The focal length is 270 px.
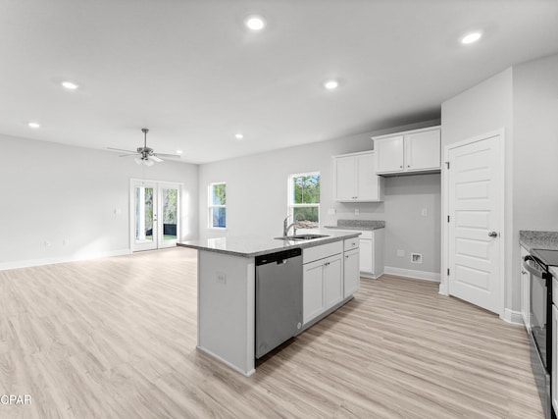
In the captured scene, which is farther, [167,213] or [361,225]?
[167,213]

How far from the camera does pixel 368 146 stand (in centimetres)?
532

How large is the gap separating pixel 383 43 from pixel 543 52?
1631 mm

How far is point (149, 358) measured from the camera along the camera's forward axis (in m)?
2.20

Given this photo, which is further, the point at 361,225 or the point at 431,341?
the point at 361,225

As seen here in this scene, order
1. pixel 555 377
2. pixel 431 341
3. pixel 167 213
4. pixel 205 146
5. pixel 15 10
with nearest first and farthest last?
pixel 555 377 < pixel 15 10 < pixel 431 341 < pixel 205 146 < pixel 167 213

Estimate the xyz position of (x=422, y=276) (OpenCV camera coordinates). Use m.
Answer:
(2.46, 1.15, 4.66)

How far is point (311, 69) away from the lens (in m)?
2.86

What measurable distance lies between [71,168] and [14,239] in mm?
1833

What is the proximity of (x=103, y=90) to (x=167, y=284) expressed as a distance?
2910 mm

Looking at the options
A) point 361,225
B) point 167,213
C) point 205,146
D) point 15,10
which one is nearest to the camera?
point 15,10

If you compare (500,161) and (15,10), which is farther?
(500,161)

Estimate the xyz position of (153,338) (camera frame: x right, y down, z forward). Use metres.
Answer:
(-1.21, 1.23, 2.55)

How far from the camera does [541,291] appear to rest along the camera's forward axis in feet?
5.55

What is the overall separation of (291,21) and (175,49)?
113 centimetres

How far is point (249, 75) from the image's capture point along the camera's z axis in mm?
2967

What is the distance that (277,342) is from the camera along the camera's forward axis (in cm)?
225

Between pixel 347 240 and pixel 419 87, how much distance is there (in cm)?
209

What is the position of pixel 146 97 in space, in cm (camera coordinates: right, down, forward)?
(-176, -148, 352)

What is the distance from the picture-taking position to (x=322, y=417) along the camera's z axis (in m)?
1.59

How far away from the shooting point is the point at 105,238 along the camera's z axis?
265 inches

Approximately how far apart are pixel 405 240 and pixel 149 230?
668 centimetres

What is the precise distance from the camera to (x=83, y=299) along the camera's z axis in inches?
141
